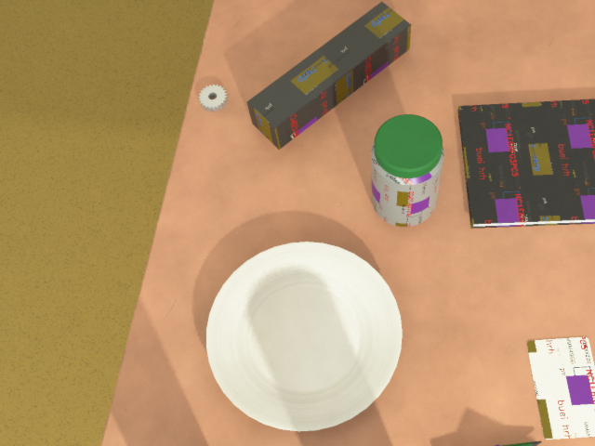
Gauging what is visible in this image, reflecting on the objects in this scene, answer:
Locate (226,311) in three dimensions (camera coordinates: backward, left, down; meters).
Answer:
(-0.692, 0.065, 0.082)

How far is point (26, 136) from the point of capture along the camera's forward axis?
5.716ft

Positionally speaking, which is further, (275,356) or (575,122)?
(575,122)

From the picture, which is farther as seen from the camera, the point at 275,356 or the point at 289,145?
the point at 289,145

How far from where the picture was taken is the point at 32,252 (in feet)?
5.28

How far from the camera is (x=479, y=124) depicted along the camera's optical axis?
2.501 feet

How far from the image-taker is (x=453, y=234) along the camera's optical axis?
0.72 metres

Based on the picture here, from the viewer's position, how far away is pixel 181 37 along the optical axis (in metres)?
1.83

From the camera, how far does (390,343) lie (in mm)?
663

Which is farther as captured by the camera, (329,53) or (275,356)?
(329,53)

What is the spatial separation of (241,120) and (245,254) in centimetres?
15.6

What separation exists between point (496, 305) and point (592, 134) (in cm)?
20.5

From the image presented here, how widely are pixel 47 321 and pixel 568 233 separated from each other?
3.737 feet

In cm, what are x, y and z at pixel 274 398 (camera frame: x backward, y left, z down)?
(-66.0, 2.0, 15.4)

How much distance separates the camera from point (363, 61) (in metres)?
0.77

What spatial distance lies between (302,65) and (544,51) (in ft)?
0.86

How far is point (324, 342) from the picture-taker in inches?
26.91
